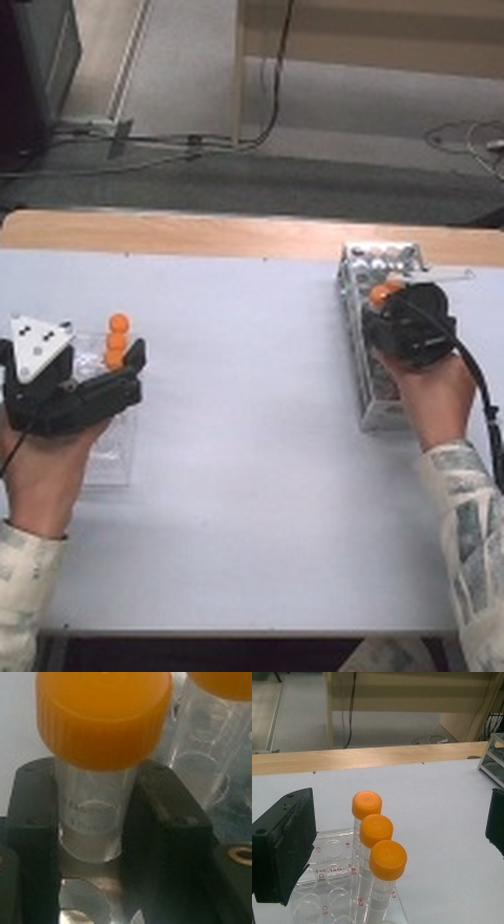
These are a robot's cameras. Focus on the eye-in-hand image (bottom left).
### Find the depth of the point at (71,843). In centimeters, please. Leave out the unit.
9.3

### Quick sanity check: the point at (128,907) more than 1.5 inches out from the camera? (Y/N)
Y.

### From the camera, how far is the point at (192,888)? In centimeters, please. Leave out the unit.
8.2

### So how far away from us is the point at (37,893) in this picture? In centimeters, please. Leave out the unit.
7.7

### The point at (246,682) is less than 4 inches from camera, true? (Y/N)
Y.

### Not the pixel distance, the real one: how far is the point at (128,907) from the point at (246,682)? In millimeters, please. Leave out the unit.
50

